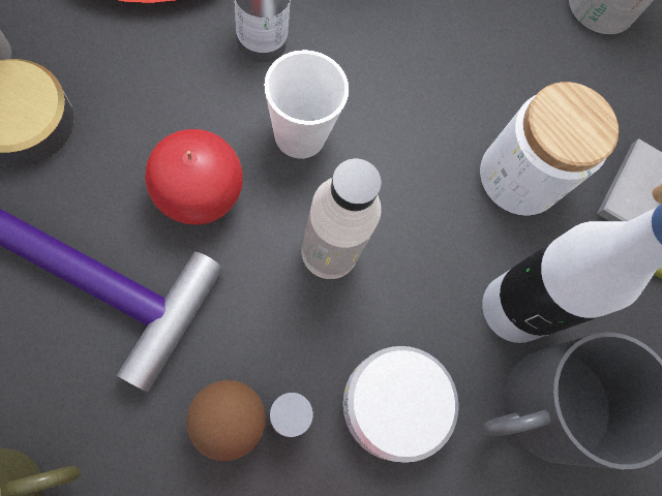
how far is it the cylinder @ (x=291, y=414) to the hammer @ (x=121, y=293)
=> ~15.8 centimeters
Nearer to camera: the jar @ (x=549, y=148), or the surface at (x=481, y=119)?
=> the jar @ (x=549, y=148)
Let me check the distance from the bottle @ (x=341, y=219) to the surface at (x=521, y=309).
=> ~15.9 centimeters
